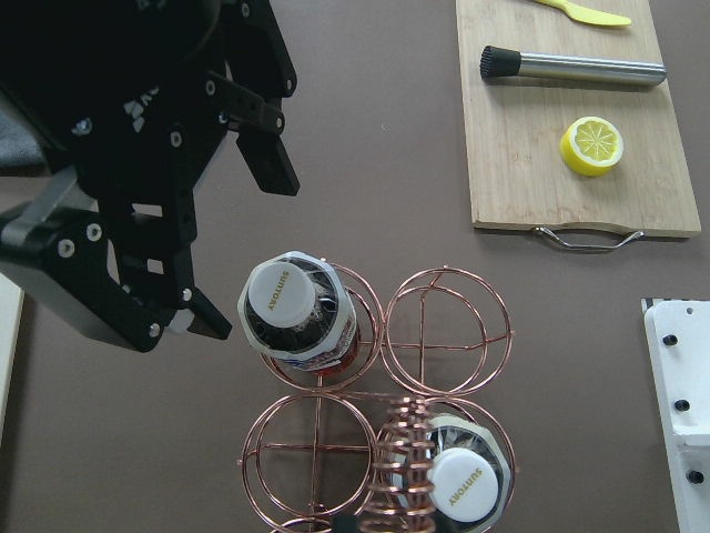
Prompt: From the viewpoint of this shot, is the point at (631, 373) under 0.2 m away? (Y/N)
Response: N

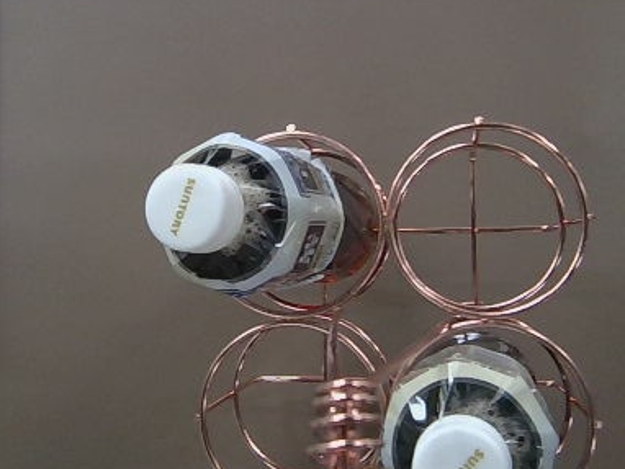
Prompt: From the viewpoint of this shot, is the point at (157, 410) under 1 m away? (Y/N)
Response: Y

